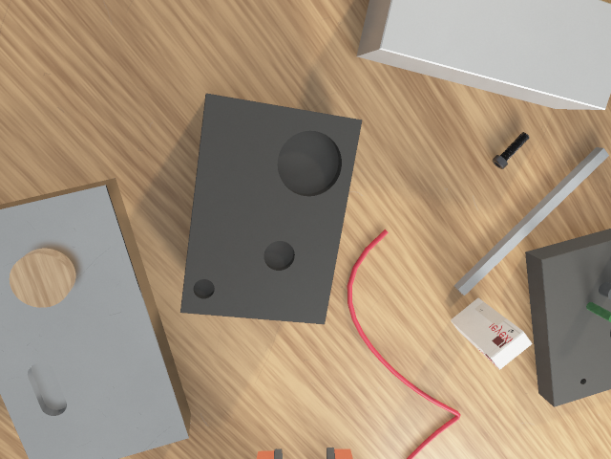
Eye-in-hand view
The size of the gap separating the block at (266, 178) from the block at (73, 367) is 3.0 cm.
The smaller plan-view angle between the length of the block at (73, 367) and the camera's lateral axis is 78°.
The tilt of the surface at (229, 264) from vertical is 90°.
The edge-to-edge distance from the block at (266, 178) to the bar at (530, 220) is 13.5 cm.
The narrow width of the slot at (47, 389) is 1.9 cm.
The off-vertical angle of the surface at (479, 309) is 0°.
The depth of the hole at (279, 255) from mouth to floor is 0.6 cm.
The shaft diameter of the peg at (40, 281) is 3.9 cm.
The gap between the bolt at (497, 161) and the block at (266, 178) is 14.0 cm.
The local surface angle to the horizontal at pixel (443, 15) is 0°.
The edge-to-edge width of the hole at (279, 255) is 2.1 cm.
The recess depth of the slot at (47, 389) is 0.8 cm.
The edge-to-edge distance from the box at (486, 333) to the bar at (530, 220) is 1.6 cm.
